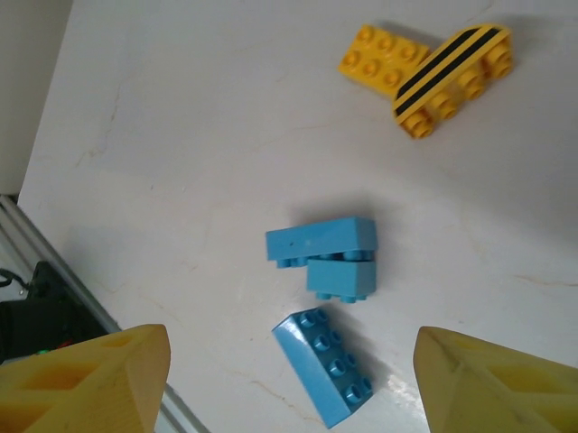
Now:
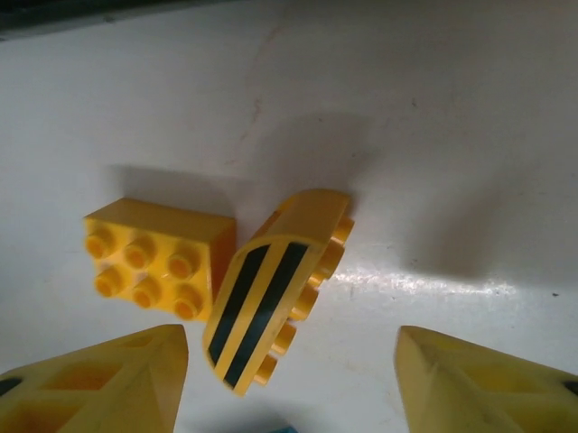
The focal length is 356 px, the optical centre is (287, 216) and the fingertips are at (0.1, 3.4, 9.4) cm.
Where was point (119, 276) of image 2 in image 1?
[360, 56]
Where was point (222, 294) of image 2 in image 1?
[431, 56]
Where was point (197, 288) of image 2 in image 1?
[404, 71]
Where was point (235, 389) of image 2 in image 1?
[399, 116]
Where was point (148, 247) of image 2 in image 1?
[392, 41]
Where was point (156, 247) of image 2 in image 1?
[397, 43]
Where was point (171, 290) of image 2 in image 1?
[387, 70]
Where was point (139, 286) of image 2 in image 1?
[370, 61]
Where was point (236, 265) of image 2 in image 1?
[452, 39]
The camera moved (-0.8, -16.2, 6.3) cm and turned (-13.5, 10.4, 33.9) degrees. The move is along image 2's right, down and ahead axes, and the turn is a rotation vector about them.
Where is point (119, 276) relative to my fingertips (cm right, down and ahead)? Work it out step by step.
Match in image 1: (360, 56)
Lens distortion: small
Without the rotation = (360, 56) rotated by (13.5, -10.4, -33.9) degrees = (160, -52)
Shift in y = -52 - 276 = -328 px
Pixels from centre = -52 - 216 = -268 px
Depth = (focal length * move down - pixels from centre * move ahead) / shift = (356 * (-16.2) - (-268) * 6.3) / (-328) = (-5767.2 - (-1688.4)) / (-328) = -4078.8 / (-328) = 12.4 cm
Right of the camera = (x - centre x) * depth / focal length = (119 - 287) * 12.4 / 356 = -5.9 cm
Down from the camera = (y - centre y) * depth / focal length = (276 - 216) * 12.4 / 356 = 2.1 cm
From the fingertips = (right, down, depth) - fingertips = (-5.9, 2.1, 12.4) - (0.1, 3.4, 9.4) = (-6.0, -1.3, 3.0) cm
Between the fingers? no
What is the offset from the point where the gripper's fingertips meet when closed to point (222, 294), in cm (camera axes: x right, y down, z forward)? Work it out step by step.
Match in image 1: (431, 56)
Lens distortion: small
Without the rotation = (431, 56) rotated by (13.5, -10.4, -33.9) degrees = (229, -92)
Shift in y = -92 - 294 = -386 px
Pixels from centre = -92 - 216 = -308 px
Depth = (focal length * move down - pixels from centre * move ahead) / shift = (356 * (-16.2) - (-308) * 6.3) / (-386) = (-5767.2 - (-1940.4)) / (-386) = -3826.8 / (-386) = 9.9 cm
Right of the camera = (x - centre x) * depth / focal length = (222 - 287) * 9.9 / 356 = -1.8 cm
Down from the camera = (y - centre y) * depth / focal length = (294 - 216) * 9.9 / 356 = 2.2 cm
From the fingertips = (right, down, depth) - fingertips = (-1.8, 2.2, 9.9) - (0.1, 3.4, 9.4) = (-1.9, -1.2, 0.5) cm
Between the fingers? maybe
